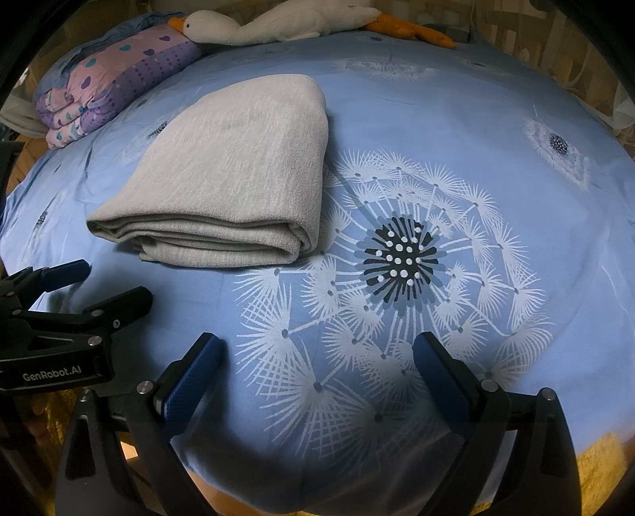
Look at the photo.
[request] Can you tell how far the point at (345,361) is from the camera? Roughly is fine. Answer in a sentence.
[reply] The point at (345,361) appears at a camera distance of 4 in.
[request] What's the range from the camera to the point at (271,203)? Roughly is fine. Tell me briefly.
[reply] The scene depth at the point at (271,203) is 4 in.
[request] Along the viewing direction, how far away is the point at (422,260)? Roughly is fine. Answer in a sentence.
[reply] The z-distance from the camera to the point at (422,260) is 5 in.
[request] Work out how far the point at (207,256) is from the camera's viewpoint. Roughly is fine. Answer in a sentence.
[reply] From the viewpoint of this photo, the point at (207,256) is 5 in away.
